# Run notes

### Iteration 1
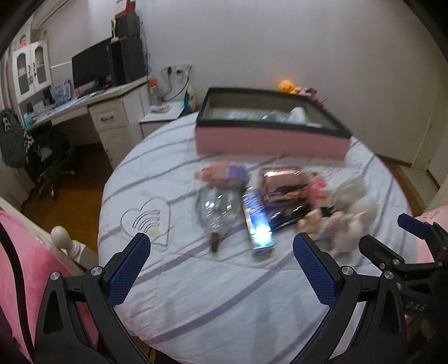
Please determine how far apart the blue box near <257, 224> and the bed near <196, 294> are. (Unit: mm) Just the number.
86
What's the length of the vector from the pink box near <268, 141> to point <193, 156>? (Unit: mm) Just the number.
119
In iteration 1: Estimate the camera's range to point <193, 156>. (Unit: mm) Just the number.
263
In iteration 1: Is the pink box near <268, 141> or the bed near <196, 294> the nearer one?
bed

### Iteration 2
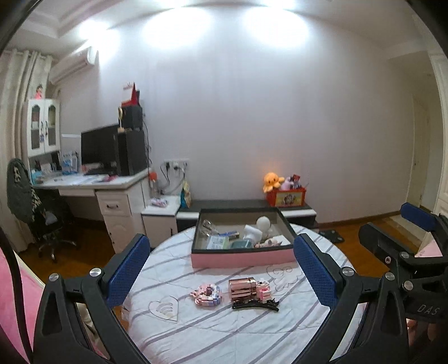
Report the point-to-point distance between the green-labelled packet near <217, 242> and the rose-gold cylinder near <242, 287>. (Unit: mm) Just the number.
169
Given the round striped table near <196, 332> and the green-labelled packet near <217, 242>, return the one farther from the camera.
green-labelled packet
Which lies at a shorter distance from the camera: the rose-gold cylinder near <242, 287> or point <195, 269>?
rose-gold cylinder near <242, 287>
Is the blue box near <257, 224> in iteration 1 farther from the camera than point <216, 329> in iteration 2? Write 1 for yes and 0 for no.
0
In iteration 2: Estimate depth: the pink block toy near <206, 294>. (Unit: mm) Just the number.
288
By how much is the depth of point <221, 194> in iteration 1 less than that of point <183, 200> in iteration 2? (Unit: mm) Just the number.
1265
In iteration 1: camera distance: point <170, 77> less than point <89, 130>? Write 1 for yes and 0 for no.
1
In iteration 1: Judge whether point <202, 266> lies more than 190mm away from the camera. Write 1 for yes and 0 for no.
0
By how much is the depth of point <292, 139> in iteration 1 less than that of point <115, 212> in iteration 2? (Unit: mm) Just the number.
848
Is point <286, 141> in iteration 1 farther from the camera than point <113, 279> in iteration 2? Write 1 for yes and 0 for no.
1
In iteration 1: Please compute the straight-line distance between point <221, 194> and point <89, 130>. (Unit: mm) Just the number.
2187
